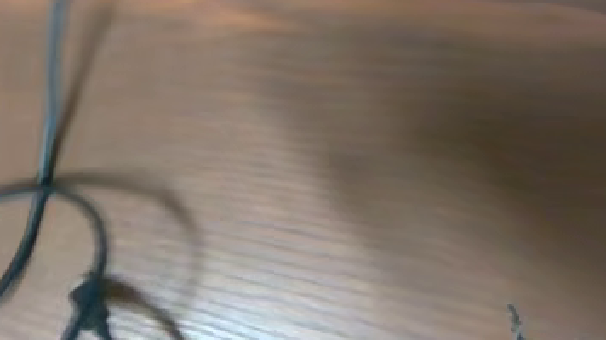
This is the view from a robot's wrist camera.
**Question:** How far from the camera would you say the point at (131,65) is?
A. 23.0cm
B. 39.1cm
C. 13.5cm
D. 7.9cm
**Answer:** A

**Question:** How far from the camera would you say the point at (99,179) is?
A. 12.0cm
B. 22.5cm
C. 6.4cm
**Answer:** B

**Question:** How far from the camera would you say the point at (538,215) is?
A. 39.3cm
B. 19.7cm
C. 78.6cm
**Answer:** B

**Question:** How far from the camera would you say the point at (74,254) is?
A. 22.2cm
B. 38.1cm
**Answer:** A

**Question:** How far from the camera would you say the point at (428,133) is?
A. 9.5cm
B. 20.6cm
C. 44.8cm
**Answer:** B

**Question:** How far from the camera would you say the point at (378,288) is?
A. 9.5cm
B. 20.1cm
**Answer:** B

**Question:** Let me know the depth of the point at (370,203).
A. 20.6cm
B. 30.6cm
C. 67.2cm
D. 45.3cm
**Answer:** A

